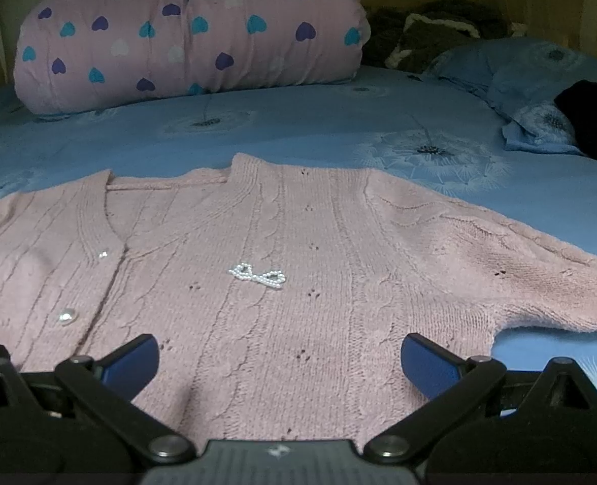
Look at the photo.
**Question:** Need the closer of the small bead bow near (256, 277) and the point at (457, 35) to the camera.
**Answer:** the small bead bow near (256, 277)

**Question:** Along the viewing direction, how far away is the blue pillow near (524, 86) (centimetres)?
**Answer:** 56.0 cm

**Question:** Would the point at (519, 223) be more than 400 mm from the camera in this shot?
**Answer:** no

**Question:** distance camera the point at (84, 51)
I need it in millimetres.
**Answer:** 683 mm

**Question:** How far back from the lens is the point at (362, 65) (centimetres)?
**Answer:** 105.8 cm

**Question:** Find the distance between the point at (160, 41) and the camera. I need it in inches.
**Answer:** 27.5 in

